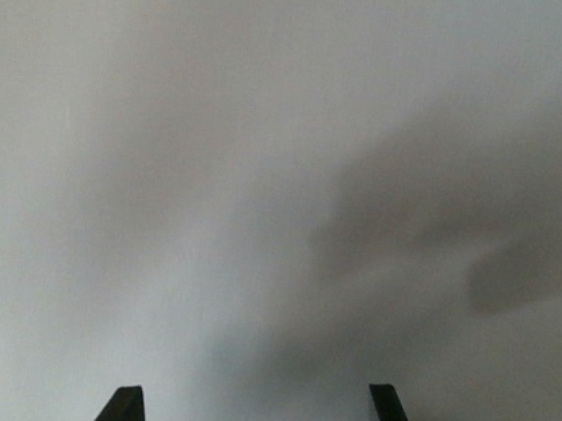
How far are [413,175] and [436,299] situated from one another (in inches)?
1.94

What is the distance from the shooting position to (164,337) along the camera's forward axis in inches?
10.11

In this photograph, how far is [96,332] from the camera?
10.79 inches

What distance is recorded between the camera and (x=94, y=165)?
239 mm

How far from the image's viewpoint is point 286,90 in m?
0.193

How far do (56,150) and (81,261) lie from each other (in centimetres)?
5.6

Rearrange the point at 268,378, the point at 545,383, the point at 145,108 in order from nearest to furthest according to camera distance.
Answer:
the point at 545,383
the point at 145,108
the point at 268,378

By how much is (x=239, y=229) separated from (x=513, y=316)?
0.365 ft

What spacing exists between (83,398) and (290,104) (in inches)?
8.34

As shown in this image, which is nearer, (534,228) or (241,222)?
(534,228)

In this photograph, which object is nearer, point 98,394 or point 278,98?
point 278,98

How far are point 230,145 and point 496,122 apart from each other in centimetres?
9.8

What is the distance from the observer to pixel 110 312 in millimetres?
265

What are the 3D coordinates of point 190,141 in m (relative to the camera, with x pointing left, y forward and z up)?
(0.037, 0.215, 0.028)

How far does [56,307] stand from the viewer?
0.918 ft

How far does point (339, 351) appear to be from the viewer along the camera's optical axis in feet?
0.724

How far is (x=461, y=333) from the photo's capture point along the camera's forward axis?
0.197 m

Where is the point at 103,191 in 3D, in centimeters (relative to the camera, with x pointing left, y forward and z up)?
(8.1, 24.2, 0.9)

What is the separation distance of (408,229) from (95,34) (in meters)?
0.148

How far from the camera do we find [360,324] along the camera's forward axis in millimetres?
213

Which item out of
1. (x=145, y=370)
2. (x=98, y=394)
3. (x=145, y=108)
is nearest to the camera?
(x=145, y=108)

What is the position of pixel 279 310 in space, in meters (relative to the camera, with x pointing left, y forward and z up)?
(0.001, 0.225, -0.043)
